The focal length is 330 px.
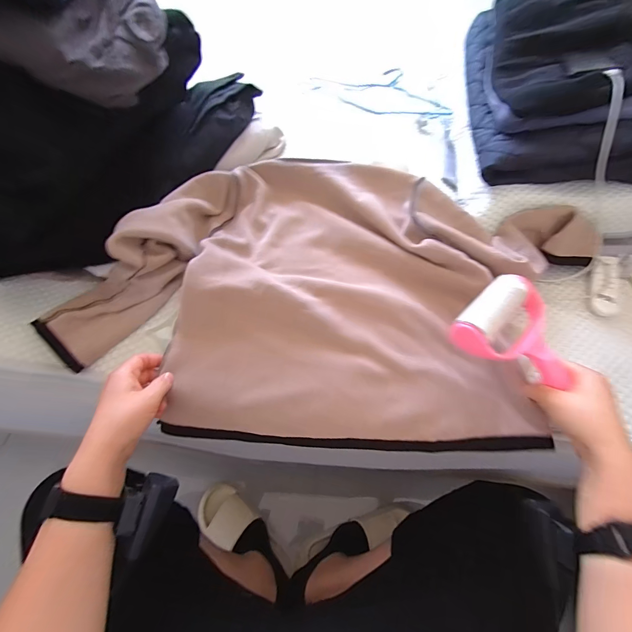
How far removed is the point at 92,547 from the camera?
0.292 meters

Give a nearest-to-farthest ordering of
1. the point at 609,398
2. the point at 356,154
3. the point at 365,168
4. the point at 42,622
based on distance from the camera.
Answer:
1. the point at 42,622
2. the point at 609,398
3. the point at 365,168
4. the point at 356,154

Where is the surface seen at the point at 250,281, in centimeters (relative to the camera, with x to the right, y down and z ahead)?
(-9.2, -4.9, 46.7)

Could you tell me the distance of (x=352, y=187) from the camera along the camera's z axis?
59.2cm

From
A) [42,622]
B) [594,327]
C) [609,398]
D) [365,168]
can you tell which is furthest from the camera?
[365,168]

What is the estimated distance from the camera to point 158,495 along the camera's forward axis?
1.078ft

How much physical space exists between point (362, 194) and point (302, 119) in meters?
0.345

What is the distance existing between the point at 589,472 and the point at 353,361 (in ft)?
0.872

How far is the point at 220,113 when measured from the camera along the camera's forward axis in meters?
0.629

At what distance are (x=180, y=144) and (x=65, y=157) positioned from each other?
176mm

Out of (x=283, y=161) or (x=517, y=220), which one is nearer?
(x=517, y=220)

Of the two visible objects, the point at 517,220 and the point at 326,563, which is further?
the point at 326,563

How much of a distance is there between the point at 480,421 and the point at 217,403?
0.340 metres

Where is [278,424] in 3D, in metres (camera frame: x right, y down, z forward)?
(-0.048, 0.139, 0.426)

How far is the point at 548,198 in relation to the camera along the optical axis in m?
0.536

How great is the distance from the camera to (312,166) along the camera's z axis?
2.025 feet

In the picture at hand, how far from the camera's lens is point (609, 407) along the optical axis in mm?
345

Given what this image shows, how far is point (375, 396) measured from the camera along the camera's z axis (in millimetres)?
435

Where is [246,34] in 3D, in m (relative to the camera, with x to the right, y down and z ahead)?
(-0.209, -0.849, 0.998)

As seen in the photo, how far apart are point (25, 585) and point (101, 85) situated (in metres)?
0.558

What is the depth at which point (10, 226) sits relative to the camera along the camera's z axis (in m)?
0.485

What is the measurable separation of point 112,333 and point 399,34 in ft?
4.073
